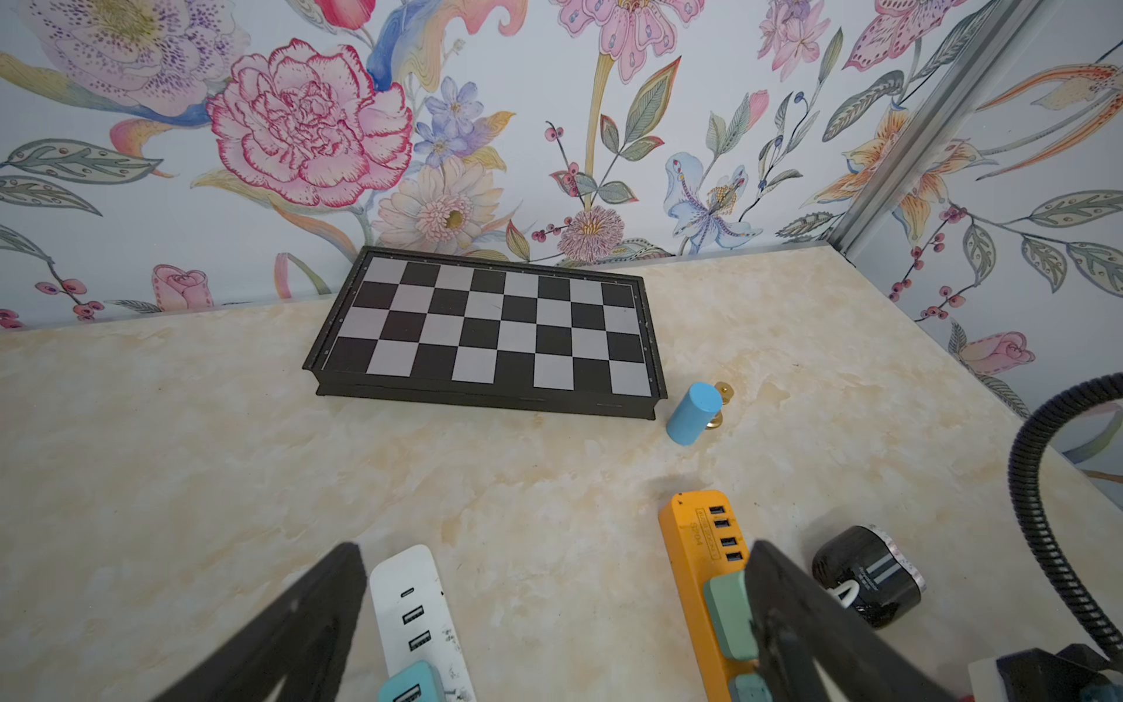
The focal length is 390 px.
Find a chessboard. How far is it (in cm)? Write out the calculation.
Location: (450, 330)
Opposite edges: (326, 319), (655, 343)
Apparent size = √((655 - 326)² + (343 - 319)²) = 330 px
Physical size ≈ 31.4 cm
Depth = focal length · physical size / apparent size = 390 · 31.4 / 330 = 37.1 cm
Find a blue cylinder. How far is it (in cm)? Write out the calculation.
Location: (699, 405)
Opposite edges: (672, 439), (714, 387)
Apparent size = √((714 - 672)² + (439 - 387)²) = 67 px
Physical size ≈ 6.2 cm
Depth = focal length · physical size / apparent size = 390 · 6.2 / 67 = 36.1 cm
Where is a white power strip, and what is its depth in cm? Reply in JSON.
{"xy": [407, 593], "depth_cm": 25.1}
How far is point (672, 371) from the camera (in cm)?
42.9
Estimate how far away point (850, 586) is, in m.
0.284
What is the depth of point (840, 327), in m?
0.514
